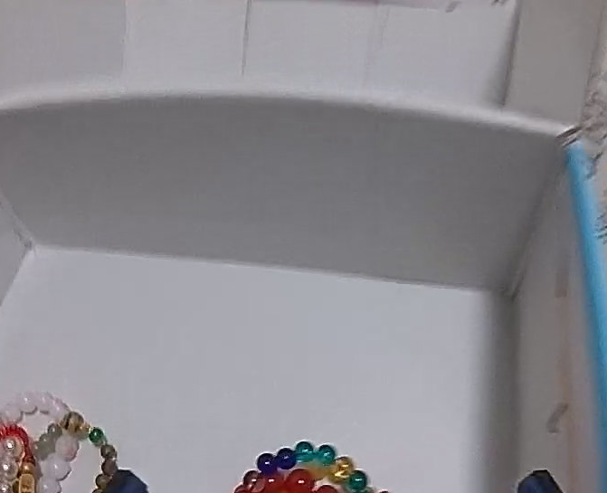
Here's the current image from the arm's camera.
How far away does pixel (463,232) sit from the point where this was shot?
Roughly 28.8 cm.
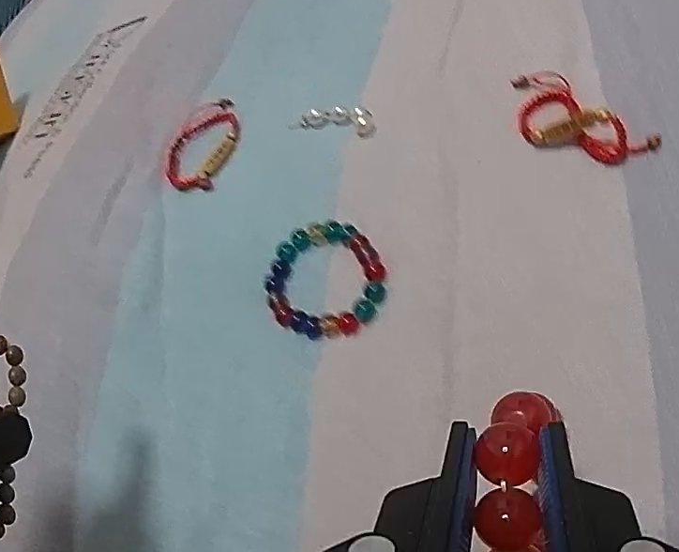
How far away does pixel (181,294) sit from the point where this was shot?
Roughly 32.7 cm.
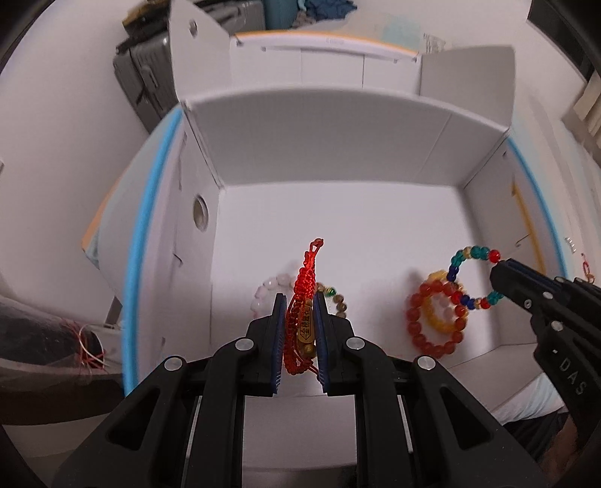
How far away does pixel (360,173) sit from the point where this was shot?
Roughly 24.4 cm.
